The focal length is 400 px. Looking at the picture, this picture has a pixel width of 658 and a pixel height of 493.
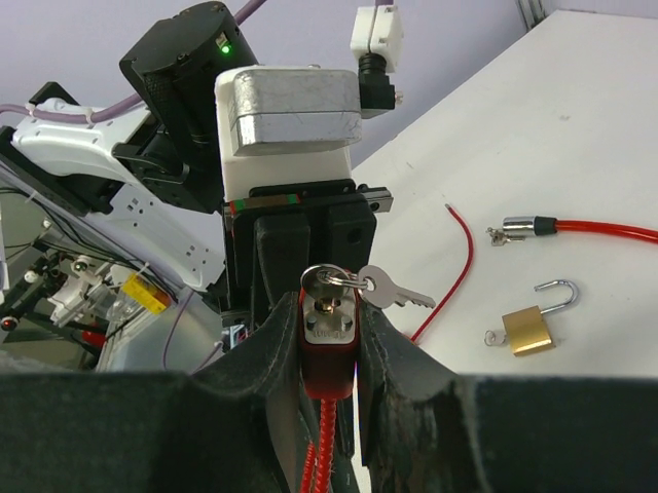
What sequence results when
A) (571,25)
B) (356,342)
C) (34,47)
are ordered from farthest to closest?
1. (571,25)
2. (34,47)
3. (356,342)

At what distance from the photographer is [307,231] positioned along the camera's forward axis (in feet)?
0.548

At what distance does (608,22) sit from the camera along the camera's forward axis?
671mm

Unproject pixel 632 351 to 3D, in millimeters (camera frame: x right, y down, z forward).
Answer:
(276, 93, 366)

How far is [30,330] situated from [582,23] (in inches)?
118.98

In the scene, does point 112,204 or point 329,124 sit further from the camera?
point 112,204

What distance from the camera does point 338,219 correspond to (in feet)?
0.566

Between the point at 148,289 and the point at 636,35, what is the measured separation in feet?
3.482

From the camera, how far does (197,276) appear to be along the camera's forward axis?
0.595m

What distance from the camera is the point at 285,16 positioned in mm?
745

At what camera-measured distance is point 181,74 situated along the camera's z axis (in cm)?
18.7

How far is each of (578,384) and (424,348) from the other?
48.4cm

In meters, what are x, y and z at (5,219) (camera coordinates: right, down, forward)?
(-0.670, -0.066, 0.815)

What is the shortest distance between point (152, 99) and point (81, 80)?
2.197 ft

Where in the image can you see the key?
(396,291)

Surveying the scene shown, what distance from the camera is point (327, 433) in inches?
4.72

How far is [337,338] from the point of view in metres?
0.111
